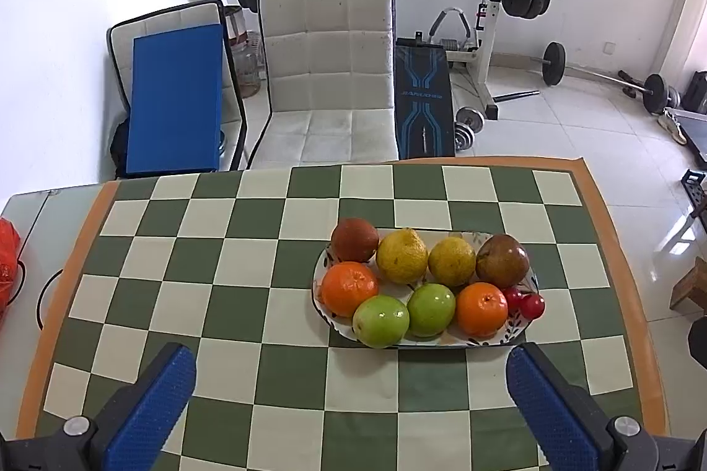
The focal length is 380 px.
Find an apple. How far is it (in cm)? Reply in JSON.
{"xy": [433, 304], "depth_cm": 40.1}
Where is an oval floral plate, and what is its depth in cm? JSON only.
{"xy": [450, 337], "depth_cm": 41.5}
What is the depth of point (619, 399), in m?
0.360
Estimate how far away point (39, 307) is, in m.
0.466
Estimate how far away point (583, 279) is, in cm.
46.8
